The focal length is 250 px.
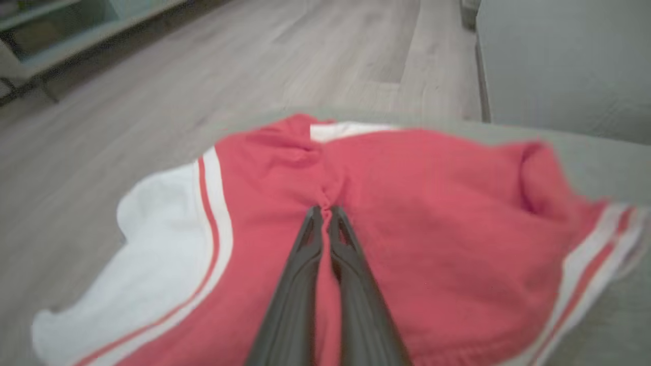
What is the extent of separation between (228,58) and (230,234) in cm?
144.8

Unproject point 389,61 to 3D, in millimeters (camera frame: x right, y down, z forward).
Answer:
(300, -624, 1155)

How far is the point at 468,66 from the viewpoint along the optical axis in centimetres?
108.4

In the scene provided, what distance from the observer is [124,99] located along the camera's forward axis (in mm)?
1090

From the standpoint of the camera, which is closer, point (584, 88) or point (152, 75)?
point (584, 88)

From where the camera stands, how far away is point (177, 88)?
1.124 m

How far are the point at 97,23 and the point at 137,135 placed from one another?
964 mm

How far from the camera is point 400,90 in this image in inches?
38.96

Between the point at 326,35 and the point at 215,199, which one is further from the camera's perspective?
the point at 326,35

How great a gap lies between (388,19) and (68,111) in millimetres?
1771

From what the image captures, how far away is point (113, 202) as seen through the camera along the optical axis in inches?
28.66

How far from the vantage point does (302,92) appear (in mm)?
1029

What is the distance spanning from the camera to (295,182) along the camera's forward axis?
0.494 ft

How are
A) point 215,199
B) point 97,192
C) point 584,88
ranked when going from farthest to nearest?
1. point 97,192
2. point 584,88
3. point 215,199

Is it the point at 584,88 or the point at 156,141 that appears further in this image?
the point at 156,141

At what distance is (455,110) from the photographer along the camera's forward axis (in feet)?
2.891

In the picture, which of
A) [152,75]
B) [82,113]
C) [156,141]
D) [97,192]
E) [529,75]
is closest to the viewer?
[529,75]

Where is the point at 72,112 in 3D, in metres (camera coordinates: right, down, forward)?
(-1.126, -0.363, 1.050)

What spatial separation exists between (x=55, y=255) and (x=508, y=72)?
1.272 metres

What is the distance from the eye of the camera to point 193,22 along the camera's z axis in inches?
68.36

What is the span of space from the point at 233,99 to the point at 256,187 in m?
1.018

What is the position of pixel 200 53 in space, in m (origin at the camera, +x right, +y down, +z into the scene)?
(-0.699, -0.782, 1.355)

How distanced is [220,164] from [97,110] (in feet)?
4.342
